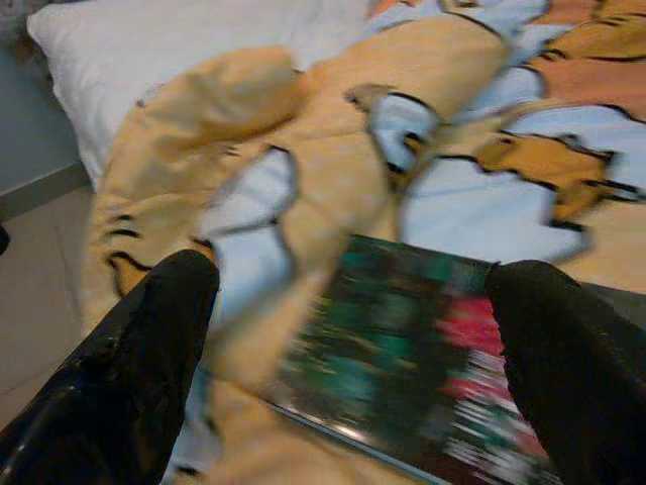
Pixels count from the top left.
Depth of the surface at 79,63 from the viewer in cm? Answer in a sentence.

The camera sees the surface at 79,63 at a depth of 76.4 centimetres.

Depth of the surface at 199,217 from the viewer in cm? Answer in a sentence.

The camera sees the surface at 199,217 at a depth of 33.9 centimetres.

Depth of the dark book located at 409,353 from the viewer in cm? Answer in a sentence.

The camera sees the dark book located at 409,353 at a depth of 23.6 centimetres.

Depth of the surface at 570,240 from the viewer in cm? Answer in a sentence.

The camera sees the surface at 570,240 at a depth of 26.5 centimetres.

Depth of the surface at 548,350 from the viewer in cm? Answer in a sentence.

The camera sees the surface at 548,350 at a depth of 7.7 centimetres.

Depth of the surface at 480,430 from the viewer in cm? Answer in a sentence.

The camera sees the surface at 480,430 at a depth of 20.1 centimetres.

